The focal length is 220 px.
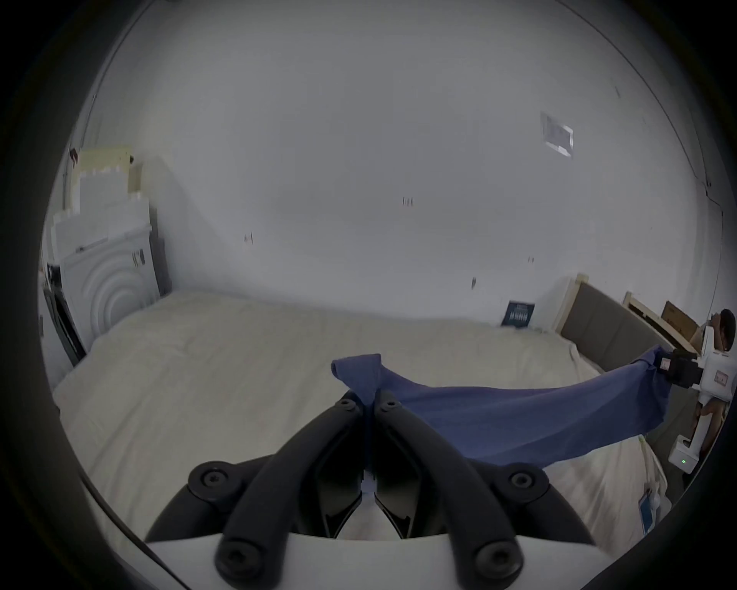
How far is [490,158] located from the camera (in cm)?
65.1

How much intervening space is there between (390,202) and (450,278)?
1.279 ft

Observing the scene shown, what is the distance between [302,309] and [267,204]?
455 mm

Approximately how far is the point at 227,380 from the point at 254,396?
9.9 centimetres

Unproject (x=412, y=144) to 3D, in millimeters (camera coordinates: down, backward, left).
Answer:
(-553, -660, -158)

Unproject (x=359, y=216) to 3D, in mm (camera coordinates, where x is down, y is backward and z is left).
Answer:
(-298, -782, 36)

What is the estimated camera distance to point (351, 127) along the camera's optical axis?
2.109 ft

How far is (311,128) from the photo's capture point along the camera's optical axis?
64.5 centimetres

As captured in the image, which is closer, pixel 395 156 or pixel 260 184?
pixel 395 156

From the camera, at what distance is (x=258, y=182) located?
73.2cm

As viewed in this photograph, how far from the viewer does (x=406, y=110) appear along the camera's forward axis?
0.604 meters

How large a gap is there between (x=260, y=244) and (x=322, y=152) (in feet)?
1.494

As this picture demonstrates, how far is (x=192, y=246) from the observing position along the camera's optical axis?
84.7 centimetres

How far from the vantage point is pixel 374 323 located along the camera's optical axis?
0.811 m

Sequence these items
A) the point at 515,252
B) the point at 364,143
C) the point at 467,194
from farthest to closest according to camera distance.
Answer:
1. the point at 515,252
2. the point at 467,194
3. the point at 364,143

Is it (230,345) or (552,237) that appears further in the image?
(552,237)

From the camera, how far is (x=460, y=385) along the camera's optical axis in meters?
0.536

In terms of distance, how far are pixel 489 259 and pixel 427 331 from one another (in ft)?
1.339

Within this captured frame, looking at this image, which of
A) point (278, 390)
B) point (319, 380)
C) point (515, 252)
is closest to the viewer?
point (278, 390)

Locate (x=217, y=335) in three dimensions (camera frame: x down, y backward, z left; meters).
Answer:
(0.132, -0.600, 0.503)

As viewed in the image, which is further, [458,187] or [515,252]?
[515,252]

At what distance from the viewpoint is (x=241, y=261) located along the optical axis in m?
0.870

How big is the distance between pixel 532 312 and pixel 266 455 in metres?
1.207
